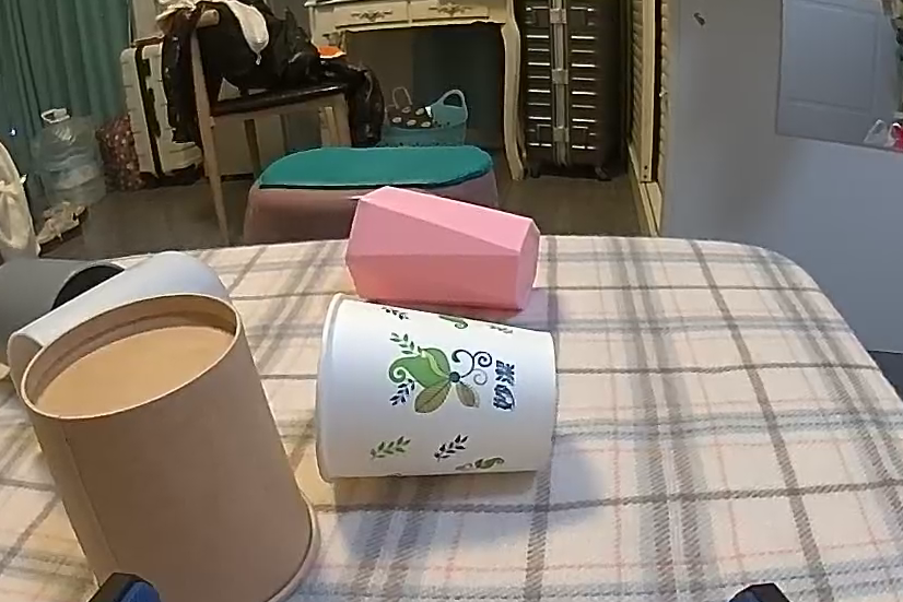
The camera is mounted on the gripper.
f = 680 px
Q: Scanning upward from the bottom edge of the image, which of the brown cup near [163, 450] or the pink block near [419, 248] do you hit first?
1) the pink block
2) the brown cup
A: 2)
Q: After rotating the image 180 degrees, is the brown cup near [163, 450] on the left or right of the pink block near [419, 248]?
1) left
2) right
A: 2)
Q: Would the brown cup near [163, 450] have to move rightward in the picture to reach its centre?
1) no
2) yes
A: 2)
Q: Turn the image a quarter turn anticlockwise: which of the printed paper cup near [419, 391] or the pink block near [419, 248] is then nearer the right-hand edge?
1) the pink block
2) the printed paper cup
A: 2)
